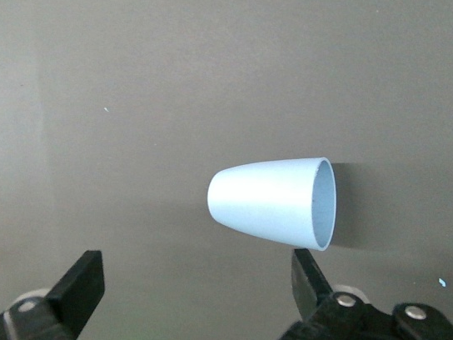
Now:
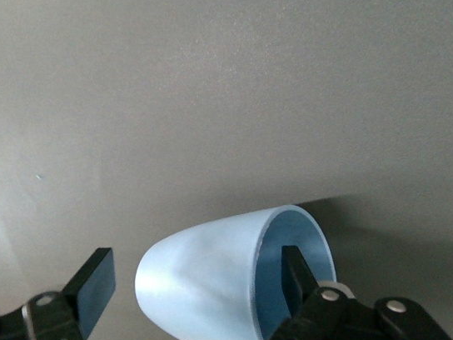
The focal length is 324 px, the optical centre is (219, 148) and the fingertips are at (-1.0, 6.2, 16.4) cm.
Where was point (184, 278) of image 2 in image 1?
[254, 197]
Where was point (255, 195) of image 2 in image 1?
[293, 149]
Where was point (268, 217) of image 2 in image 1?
[318, 163]
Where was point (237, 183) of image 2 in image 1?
[284, 141]
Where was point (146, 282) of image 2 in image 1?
[220, 197]
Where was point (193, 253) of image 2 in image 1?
[260, 181]
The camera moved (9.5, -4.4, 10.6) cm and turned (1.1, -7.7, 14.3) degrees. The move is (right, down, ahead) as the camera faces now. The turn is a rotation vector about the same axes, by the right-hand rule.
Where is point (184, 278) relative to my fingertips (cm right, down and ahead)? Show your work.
Same point in image 1: (254, 197)
Lens distortion: small
With the camera's turn undone = (254, 197) rotated by (-1.1, 7.7, -14.3) degrees = (311, 189)
Disparity in x = 311 − 184 = 127 px
Pixels from centre = 311 − 219 = 92 px
Depth = (focal length × move right − pixels from centre × move ahead) / disparity = (324 × 9.5 − 92 × 10.6) / 127 = (3078 − 975.2) / 127 = 2102.8 / 127 = 16.6 cm
Right of the camera = (x − centre x) × depth / focal length = (184 − 219) × 16.6 / 324 = -1.8 cm
Down from the camera = (y − centre y) × depth / focal length = (278 − 148) × 16.6 / 324 = 6.7 cm
Offset = (right, down, depth) − fingertips = (-1.8, 6.7, 16.6) − (-1.0, 6.2, 16.4) = (-0.8, 0.5, 0.2) cm
Between the fingers? yes
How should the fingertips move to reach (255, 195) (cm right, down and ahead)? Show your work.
Same point in image 1: (293, 149)
Lens distortion: small
With the camera's turn undone = (293, 149) rotated by (-1.1, 7.7, -14.3) degrees = (339, 131)
Disparity in x = 339 − 255 = 84 px
Pixels from centre = 339 − 219 = 120 px
Depth = (focal length × move right − pixels from centre × move ahead) / disparity = (324 × 9.5 − 120 × 10.6) / 84 = (3078 − 1272) / 84 = 1806 / 84 = 21.5 cm
Right of the camera = (x − centre x) × depth / focal length = (255 − 219) × 21.5 / 324 = 2.4 cm
Down from the camera = (y − centre y) × depth / focal length = (195 − 148) × 21.5 / 324 = 3.1 cm
Offset = (right, down, depth) − fingertips = (2.4, 3.1, 21.5) − (-1.0, 6.2, 16.4) = (3.4, -3.1, 5.1) cm
Between the fingers? no
